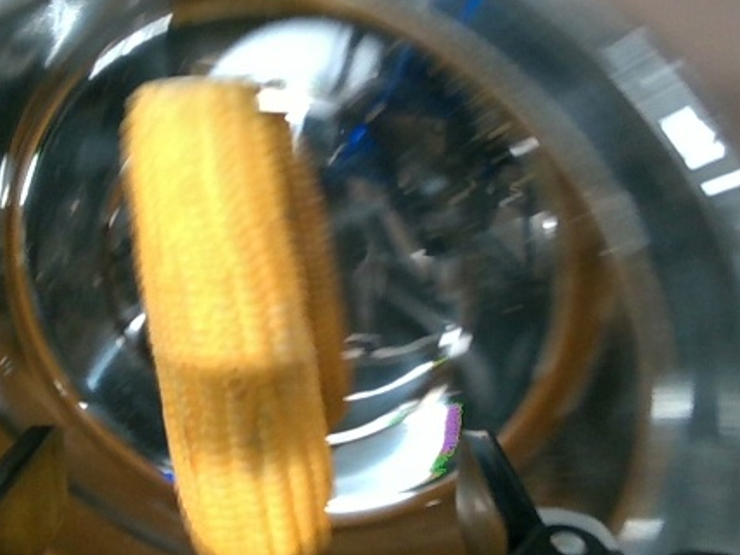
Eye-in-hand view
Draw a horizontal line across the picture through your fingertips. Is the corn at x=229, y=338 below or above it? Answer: Above
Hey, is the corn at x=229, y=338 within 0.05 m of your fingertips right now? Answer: Yes
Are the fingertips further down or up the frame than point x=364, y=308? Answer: Down
